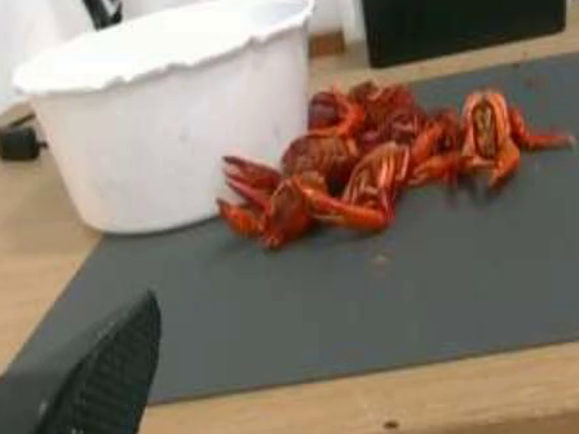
camera range to the round white bowl at (166, 105): 417 mm
far object the spot at pixel (543, 235) vs the spot at pixel (474, 198): the spot at pixel (474, 198)
closest to lens, the spot at pixel (242, 402) or the spot at pixel (118, 131): the spot at pixel (242, 402)
the spot at pixel (344, 279) camera depth: 353 mm
distance from camera to the spot at pixel (349, 375): 286 mm
